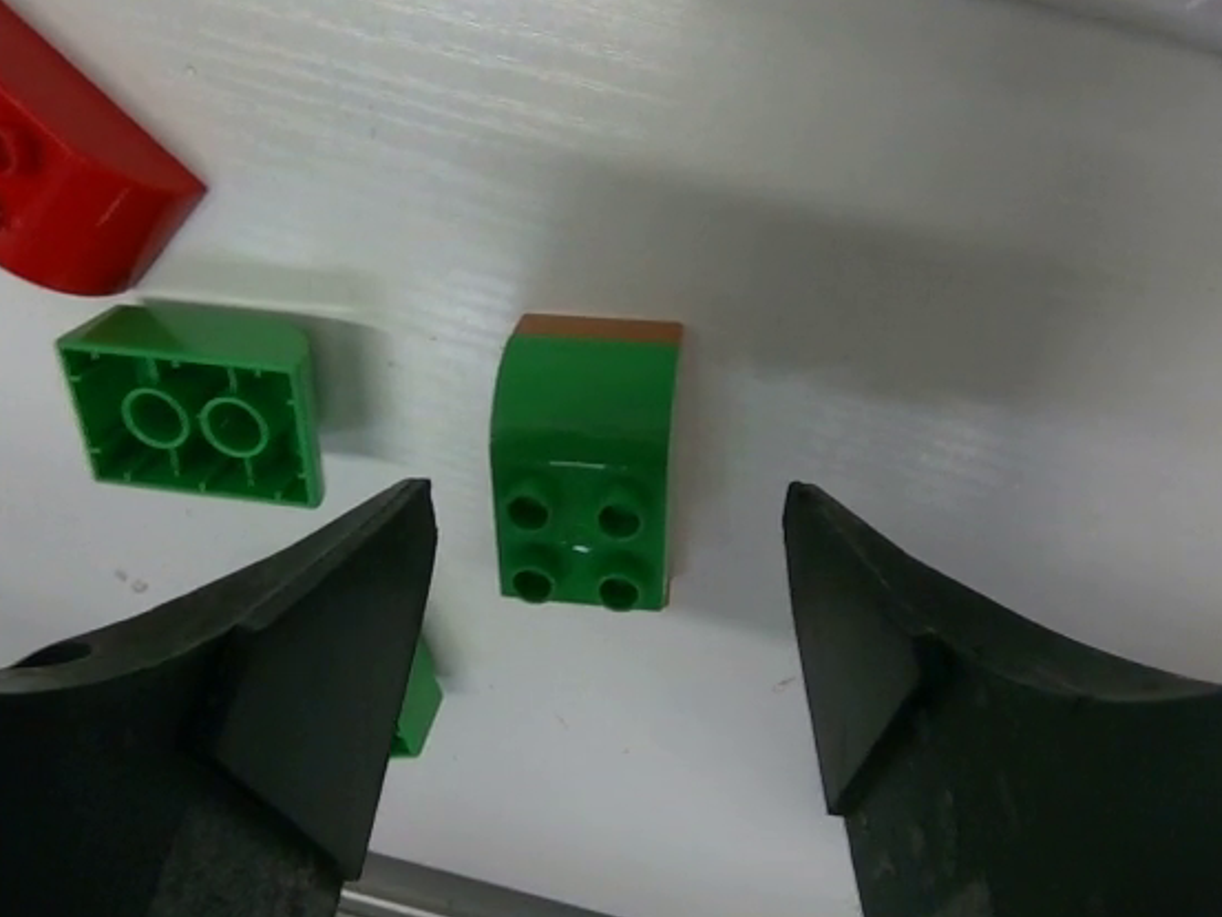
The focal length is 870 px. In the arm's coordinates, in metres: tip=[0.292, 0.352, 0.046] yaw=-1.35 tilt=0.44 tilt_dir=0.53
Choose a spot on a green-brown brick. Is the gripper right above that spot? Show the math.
Green-brown brick: pixel (588, 454)
Going straight down, the gripper lands at: (607, 500)
Offset right in the image ≈ -0.003 m
Offset up in the image ≈ 0.008 m
Image right, in the arm's axes = (cos(yaw), sin(yaw)) = (cos(-1.35), sin(-1.35)) = (0.219, -0.976)
Image up, in the arm's axes = (-sin(yaw), cos(yaw)) = (0.976, 0.219)
Move = offset right * image right + offset up * image up = -0.003 * (0.219, -0.976) + 0.008 * (0.976, 0.219) = (0.007, 0.005) m
Target = tip + move = (0.292, 0.352) + (0.007, 0.005) = (0.299, 0.357) m
Length of the move = sqrt(0.007^2 + 0.005^2) = 0.009 m
Lined up (within 0.02 m)? 0.009 < 0.02, so yes
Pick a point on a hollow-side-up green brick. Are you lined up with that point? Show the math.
Hollow-side-up green brick: pixel (193, 407)
Going straight down, the gripper lands at: (607, 500)
Offset right in the image ≈ -0.081 m
Offset up in the image ≈ 0.008 m
Image right, in the arm's axes = (cos(yaw), sin(yaw)) = (cos(-1.35), sin(-1.35)) = (0.219, -0.976)
Image up, in the arm's axes = (-sin(yaw), cos(yaw)) = (0.976, 0.219)
Move = offset right * image right + offset up * image up = -0.081 * (0.219, -0.976) + 0.008 * (0.976, 0.219) = (-0.010, 0.081) m
Target = tip + move = (0.292, 0.352) + (-0.010, 0.081) = (0.282, 0.433) m
Length of the move = sqrt((-0.010)^2 + 0.081^2) = 0.082 m
Lined up (within 0.02 m)? 0.082 >= 0.02, so no
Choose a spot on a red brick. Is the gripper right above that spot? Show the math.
Red brick: pixel (25, 180)
Going straight down, the gripper lands at: (607, 500)
Offset right in the image ≈ -0.105 m
Offset up in the image ≈ 0.050 m
Image right, in the arm's axes = (cos(yaw), sin(yaw)) = (cos(-1.35), sin(-1.35)) = (0.219, -0.976)
Image up, in the arm's axes = (-sin(yaw), cos(yaw)) = (0.976, 0.219)
Move = offset right * image right + offset up * image up = -0.105 * (0.219, -0.976) + 0.050 * (0.976, 0.219) = (0.026, 0.113) m
Target = tip + move = (0.292, 0.352) + (0.026, 0.113) = (0.318, 0.465) m
Length of the move = sqrt(0.026^2 + 0.113^2) = 0.116 m
Lined up (within 0.02 m)? 0.116 >= 0.02, so no
